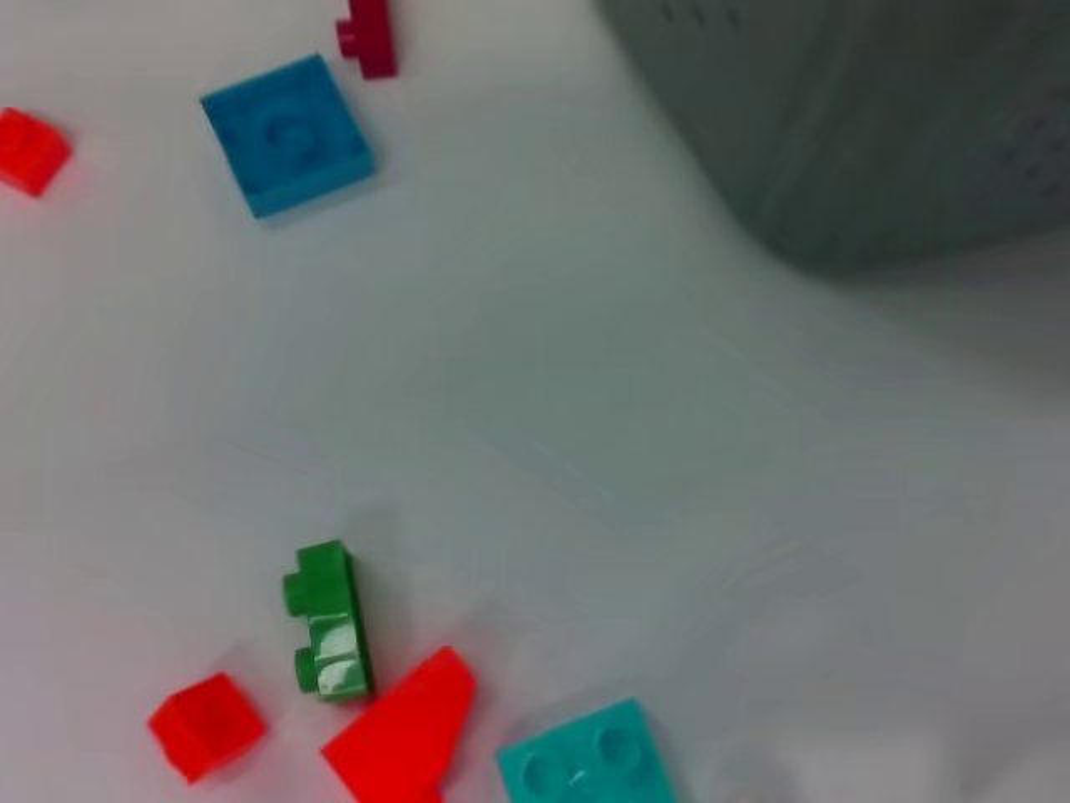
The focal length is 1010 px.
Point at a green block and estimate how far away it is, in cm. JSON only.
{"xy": [328, 621], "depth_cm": 20.7}
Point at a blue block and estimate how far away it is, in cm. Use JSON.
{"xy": [288, 134], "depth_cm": 24.9}
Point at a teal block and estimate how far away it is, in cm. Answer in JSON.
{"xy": [585, 767], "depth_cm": 20.3}
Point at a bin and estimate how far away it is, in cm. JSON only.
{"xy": [870, 117], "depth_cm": 18.7}
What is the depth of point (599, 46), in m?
0.272
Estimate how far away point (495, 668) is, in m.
0.217
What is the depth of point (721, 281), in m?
0.250
